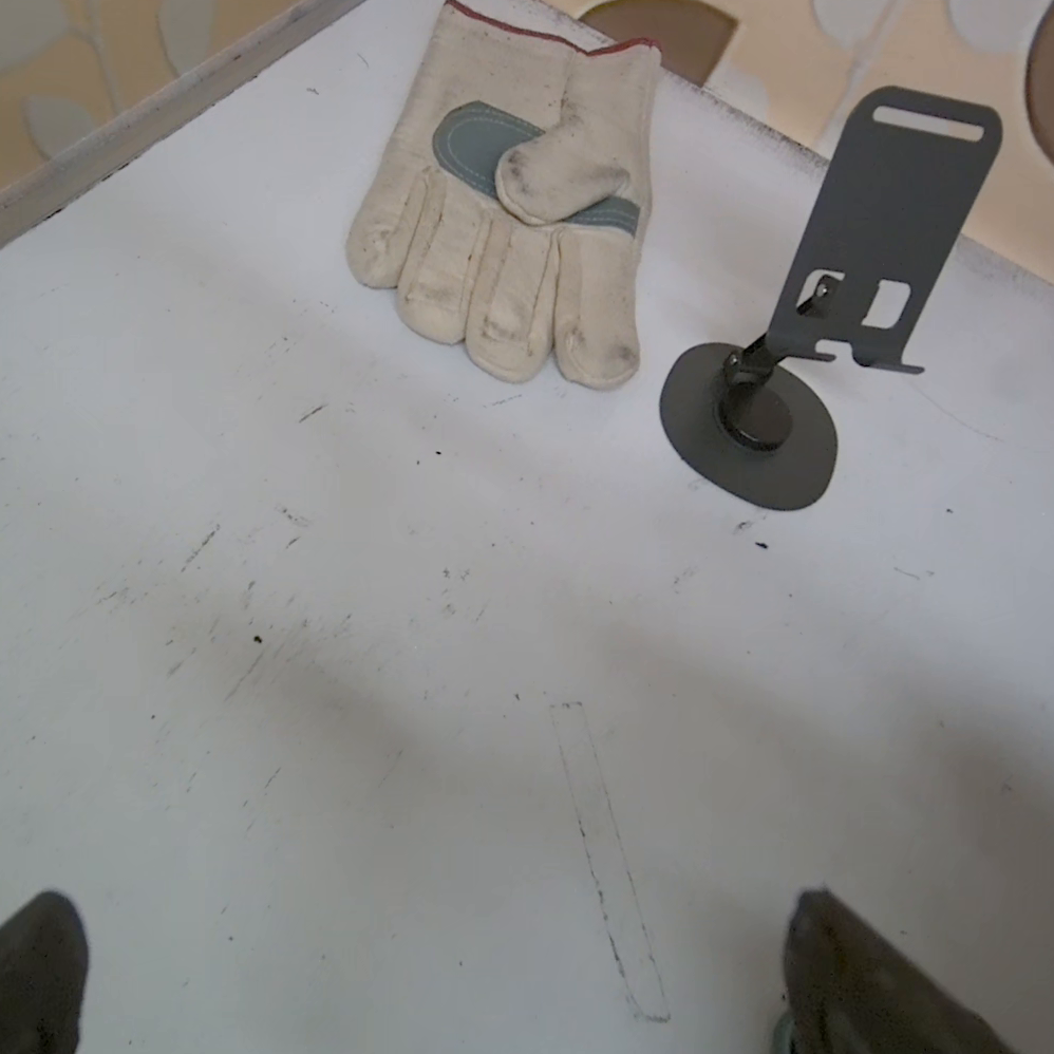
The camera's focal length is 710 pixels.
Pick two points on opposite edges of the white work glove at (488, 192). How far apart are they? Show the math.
Actual size ≈ 13.1 cm
Edges: (379, 168), (642, 226)
Size in pixels = √((642 − 379)² + (226 − 168)²) = 269 px
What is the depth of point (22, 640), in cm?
22.4
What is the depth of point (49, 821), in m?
0.203
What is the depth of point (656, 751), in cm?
24.3
